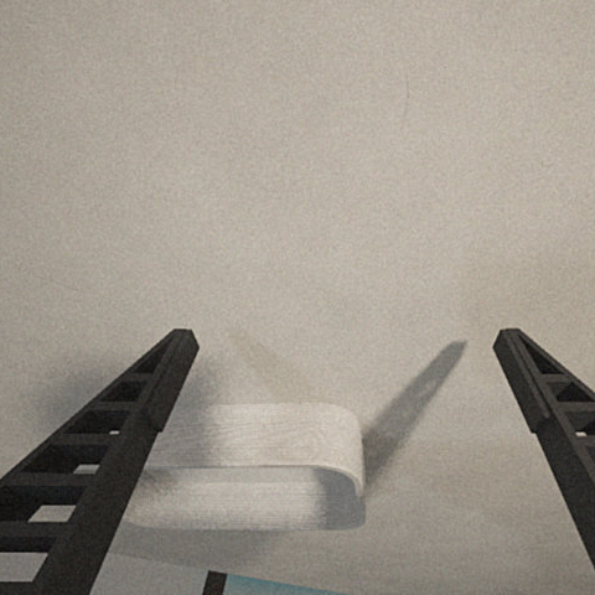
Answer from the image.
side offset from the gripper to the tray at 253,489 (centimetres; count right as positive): -6
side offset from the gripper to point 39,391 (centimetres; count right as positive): -14
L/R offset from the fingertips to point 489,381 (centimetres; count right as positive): 6
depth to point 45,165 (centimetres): 8
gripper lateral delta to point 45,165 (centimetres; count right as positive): -8
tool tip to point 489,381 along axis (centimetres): 1
